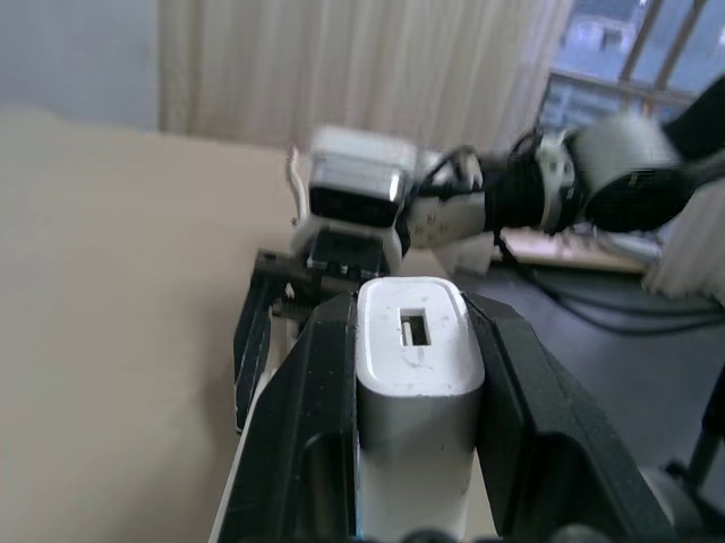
Input: What's the straight distance from the small white rounded plastic charger at pixel (416,372) over to the spot at (312,76)? I need it in mm. Leave out the unit.
Output: 1281
Input: The spot at (312,76) — depth? I need it in mm. Leave out the unit.
Output: 1219
Input: Which lies at a shorter distance from the camera: the small white rounded plastic charger at pixel (416,372) or the spot at (255,312)?
Output: small white rounded plastic charger at pixel (416,372)
Input: If I drew a straight line from the spot at (421,52) to the spot at (585,396), how long would it be? I need it in mm. Leave out the unit.
Output: 1426
Input: Find the depth of the spot at (493,407). I need it in mm. Leave out the unit.
Output: 71
Input: So is the spot at (421,52) further from the camera than 750 millimeters, would you say?
Output: Yes
Input: How distant is the spot at (203,434) from the spot at (255,312)? I need it in mm. Leave out the unit.
Output: 62
